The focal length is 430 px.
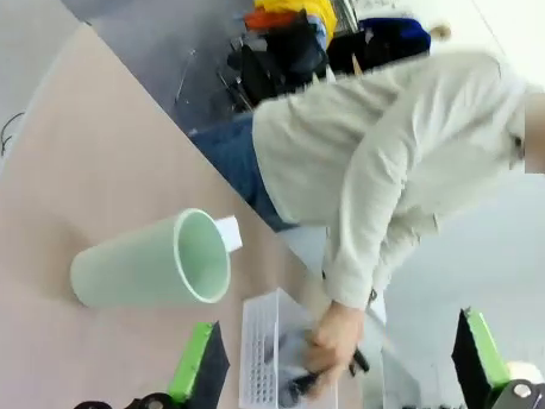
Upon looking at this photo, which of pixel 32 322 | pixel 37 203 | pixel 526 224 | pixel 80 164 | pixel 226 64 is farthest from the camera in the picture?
pixel 226 64

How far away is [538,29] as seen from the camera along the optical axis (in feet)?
10.73

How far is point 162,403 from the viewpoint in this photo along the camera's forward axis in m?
0.10

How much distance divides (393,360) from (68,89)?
226.8 cm

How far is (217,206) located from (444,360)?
3024 millimetres

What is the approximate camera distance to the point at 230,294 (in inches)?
28.54

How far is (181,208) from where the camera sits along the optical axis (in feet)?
2.17

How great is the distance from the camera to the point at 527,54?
11.016ft

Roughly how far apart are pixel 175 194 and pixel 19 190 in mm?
285

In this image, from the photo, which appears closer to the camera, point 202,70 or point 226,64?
point 202,70

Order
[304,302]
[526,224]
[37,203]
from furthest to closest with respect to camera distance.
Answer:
[526,224], [304,302], [37,203]

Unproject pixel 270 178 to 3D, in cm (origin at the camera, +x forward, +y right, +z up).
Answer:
(93.4, -0.5, 5.6)

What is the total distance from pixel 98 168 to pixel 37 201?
112 mm

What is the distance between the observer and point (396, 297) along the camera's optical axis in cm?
364.3

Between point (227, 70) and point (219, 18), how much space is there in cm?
57.5

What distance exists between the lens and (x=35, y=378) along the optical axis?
0.35 meters

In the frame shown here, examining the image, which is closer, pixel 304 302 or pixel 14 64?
pixel 304 302

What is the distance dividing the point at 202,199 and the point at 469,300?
10.479 feet

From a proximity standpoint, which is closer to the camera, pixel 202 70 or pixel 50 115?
pixel 50 115

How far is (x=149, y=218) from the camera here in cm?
58.6

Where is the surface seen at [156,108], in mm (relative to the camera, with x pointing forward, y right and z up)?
(659, -187, 152)

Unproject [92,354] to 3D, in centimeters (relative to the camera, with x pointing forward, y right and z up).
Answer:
(42.6, -20.1, -16.3)

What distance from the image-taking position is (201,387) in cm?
11.1
